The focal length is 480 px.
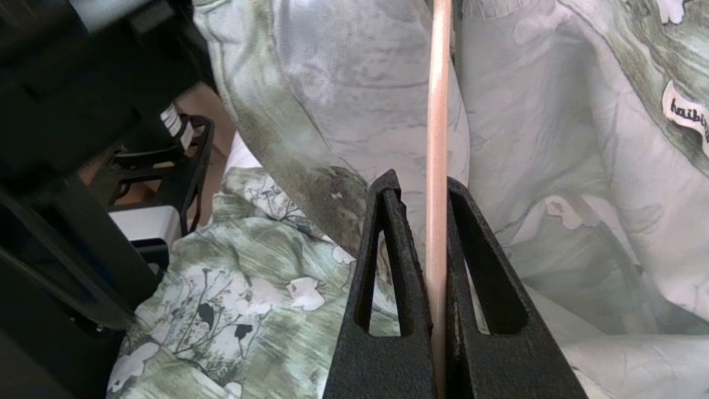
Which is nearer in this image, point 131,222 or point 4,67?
point 4,67

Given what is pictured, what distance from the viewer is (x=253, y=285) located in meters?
0.42

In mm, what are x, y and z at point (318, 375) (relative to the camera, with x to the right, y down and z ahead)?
(-26, 126, 340)

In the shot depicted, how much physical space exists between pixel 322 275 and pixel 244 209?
0.12 m

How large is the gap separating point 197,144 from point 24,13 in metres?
0.56

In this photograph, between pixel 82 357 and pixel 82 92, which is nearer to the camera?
pixel 82 92

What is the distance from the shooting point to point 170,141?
2.228 ft

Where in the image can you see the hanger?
(440, 87)

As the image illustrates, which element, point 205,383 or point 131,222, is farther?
point 131,222

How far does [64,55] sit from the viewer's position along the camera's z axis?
173 mm

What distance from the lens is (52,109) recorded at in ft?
0.59

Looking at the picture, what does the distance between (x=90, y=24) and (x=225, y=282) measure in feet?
0.96

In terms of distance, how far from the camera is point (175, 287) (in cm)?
45.3

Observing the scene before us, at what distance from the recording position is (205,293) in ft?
1.42

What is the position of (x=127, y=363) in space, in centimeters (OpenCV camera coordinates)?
(-18.5, 13.4, 39.3)

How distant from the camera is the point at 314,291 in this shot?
0.39 metres

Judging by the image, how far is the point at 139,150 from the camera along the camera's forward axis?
680 mm

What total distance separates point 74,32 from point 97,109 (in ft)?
0.10
